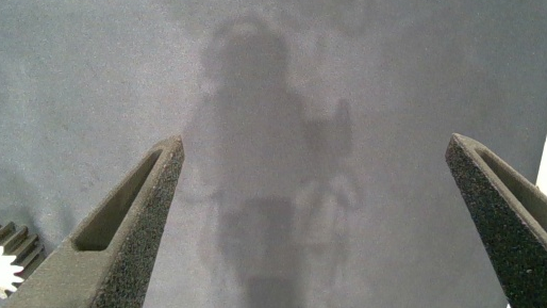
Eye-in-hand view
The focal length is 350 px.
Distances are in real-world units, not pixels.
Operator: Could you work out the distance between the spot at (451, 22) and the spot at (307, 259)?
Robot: Around 23.0 cm.
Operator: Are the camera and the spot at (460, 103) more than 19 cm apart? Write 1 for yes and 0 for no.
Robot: 1
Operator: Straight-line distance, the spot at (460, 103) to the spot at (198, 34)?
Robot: Around 21.7 cm.
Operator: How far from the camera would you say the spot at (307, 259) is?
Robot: Around 31.2 cm.
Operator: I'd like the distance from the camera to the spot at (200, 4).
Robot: Around 24.2 cm.
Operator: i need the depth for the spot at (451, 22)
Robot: Around 26.4 cm.
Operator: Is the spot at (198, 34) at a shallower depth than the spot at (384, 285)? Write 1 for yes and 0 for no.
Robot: 1
